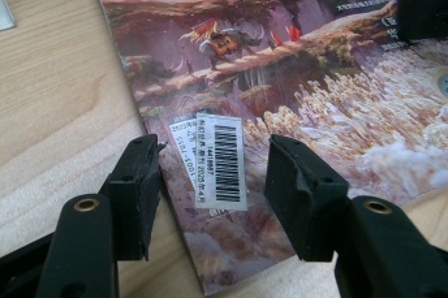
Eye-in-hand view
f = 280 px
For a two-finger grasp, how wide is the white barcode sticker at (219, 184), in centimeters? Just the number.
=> 1.6
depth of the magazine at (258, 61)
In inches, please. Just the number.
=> 5.1
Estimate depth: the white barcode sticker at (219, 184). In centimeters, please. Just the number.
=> 9.5
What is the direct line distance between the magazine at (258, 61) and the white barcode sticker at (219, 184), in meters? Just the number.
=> 0.064
